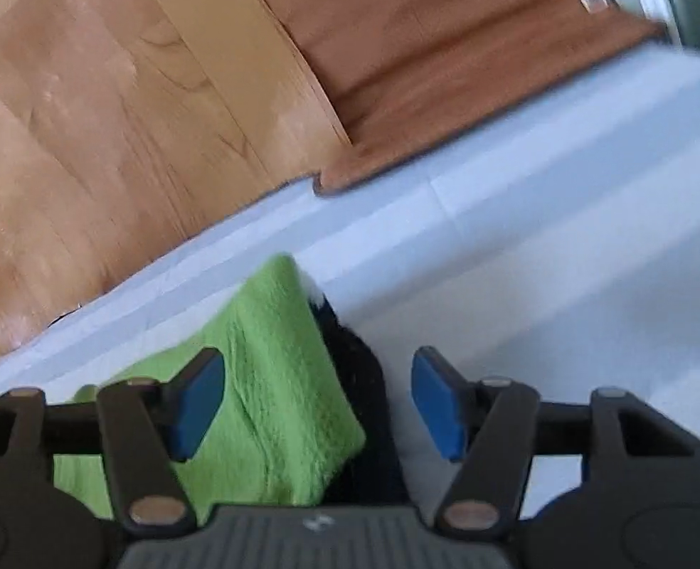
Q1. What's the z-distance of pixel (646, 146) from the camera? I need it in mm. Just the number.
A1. 265

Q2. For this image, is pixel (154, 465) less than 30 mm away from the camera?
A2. No

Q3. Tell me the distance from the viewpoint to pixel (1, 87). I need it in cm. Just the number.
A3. 38.7

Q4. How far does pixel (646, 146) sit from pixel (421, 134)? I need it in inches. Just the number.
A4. 7.7

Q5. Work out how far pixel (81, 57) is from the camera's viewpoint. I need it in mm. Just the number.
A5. 388

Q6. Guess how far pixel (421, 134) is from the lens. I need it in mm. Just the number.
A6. 416

